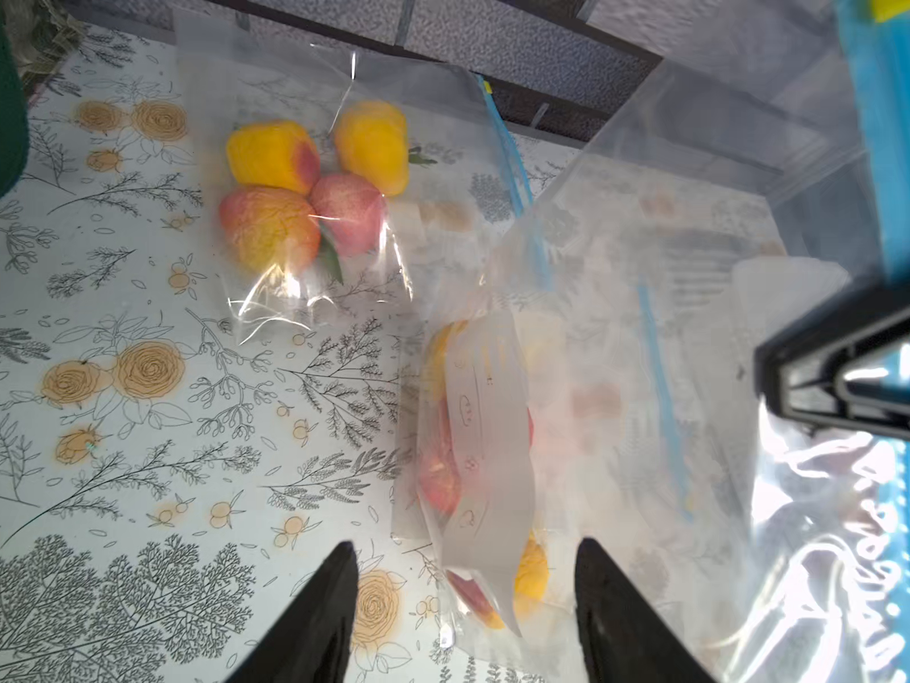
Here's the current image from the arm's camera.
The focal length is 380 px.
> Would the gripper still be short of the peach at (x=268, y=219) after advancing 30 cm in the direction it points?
no
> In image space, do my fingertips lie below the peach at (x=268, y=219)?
yes
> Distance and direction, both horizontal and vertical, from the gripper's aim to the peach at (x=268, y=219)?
13.6 cm left, 3.7 cm up
